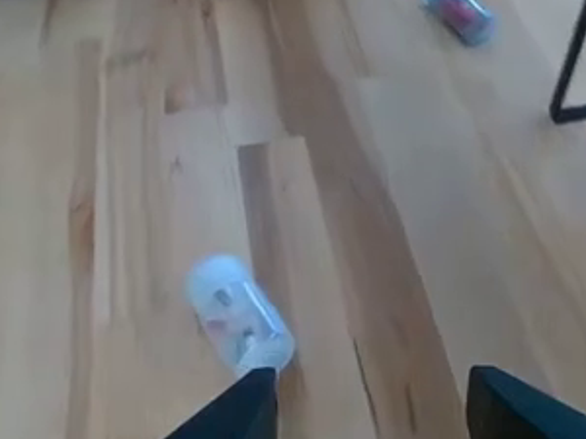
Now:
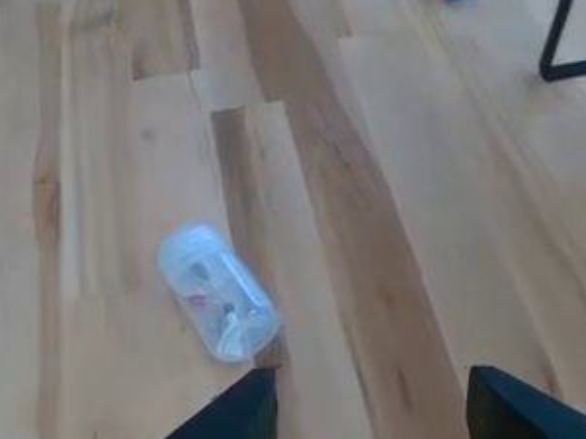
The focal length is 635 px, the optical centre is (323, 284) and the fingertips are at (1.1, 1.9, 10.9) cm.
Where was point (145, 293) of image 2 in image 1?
[171, 316]
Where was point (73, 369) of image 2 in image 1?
[101, 385]
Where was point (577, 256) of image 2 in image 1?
[580, 291]
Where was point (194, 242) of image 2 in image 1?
[218, 270]
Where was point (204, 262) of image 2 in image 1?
[227, 289]
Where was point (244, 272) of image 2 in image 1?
[264, 300]
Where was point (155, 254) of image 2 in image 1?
[182, 280]
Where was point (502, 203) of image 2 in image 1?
[511, 240]
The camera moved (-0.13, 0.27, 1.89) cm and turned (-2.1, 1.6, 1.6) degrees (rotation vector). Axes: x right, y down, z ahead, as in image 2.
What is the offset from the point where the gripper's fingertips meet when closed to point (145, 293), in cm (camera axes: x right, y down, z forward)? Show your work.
Match in image 1: (171, 316)
Lens distortion: small
Corrected for the turn = (171, 316) rotated by (2.1, -1.6, -1.6) degrees = (153, 297)
Disparity in x = 153 − 145 = 8 px, too small to triangulate
Depth by eye ≈ 31.1 cm
Right of the camera = (x − centre x) × depth / focal length = (145 − 323) × 31.1 / 635 = -8.7 cm
Down from the camera = (y − centre y) × depth / focal length = (293 − 284) × 31.1 / 635 = 0.4 cm
Offset = (right, down, depth) − fingertips = (-8.7, 0.4, 31.1) − (1.1, 1.9, 10.9) = (-9.8, -1.5, 20.2) cm
Would the fingertips close on that exact spot? no
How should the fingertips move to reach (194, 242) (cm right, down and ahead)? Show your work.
Match in image 1: (218, 270)
Lens distortion: small
Corrected for the turn = (218, 270) rotated by (2.1, -1.6, -1.6) degrees = (199, 250)
Disparity in y = 250 − 242 = 8 px, too small to triangulate
Depth by eye ≈ 29.2 cm
Right of the camera = (x − centre x) × depth / focal length = (194 − 323) × 29.2 / 635 = -5.9 cm
Down from the camera = (y − centre y) × depth / focal length = (242 − 284) × 29.2 / 635 = -1.9 cm
Offset = (right, down, depth) − fingertips = (-5.9, -1.9, 29.2) − (1.1, 1.9, 10.9) = (-7.0, -3.8, 18.3) cm
Would the fingertips close on that exact spot? no
